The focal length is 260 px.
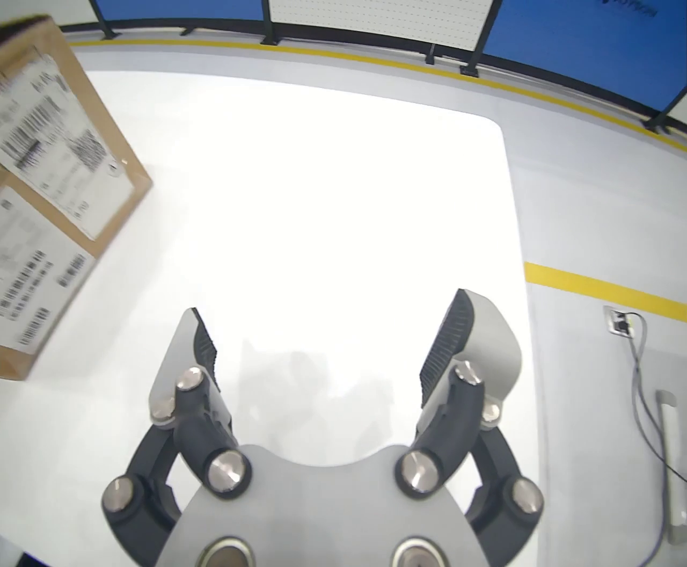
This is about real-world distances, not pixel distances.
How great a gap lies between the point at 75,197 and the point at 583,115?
2690mm

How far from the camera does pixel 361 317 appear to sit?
0.230 m

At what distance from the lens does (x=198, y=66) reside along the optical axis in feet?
5.256

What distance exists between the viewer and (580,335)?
0.923m

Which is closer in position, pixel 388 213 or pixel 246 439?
pixel 246 439

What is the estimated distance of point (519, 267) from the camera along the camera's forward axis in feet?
0.873

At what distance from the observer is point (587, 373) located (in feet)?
2.828

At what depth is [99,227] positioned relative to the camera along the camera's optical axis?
22.3 cm

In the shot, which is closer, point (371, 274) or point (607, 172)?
point (371, 274)

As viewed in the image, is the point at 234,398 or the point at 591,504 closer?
the point at 234,398

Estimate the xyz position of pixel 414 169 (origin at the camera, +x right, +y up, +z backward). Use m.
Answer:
(0.098, 0.143, -0.319)

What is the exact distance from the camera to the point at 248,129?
0.337m

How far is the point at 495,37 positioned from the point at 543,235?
1495mm

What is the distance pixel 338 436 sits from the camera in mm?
187

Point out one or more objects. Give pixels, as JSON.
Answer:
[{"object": "cable", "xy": [622, 325]}, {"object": "box", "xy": [49, 215]}]

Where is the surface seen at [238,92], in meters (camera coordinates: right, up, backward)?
(-0.145, 0.288, -0.371)

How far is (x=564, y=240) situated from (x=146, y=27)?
10.420 ft

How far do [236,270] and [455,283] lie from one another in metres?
0.211
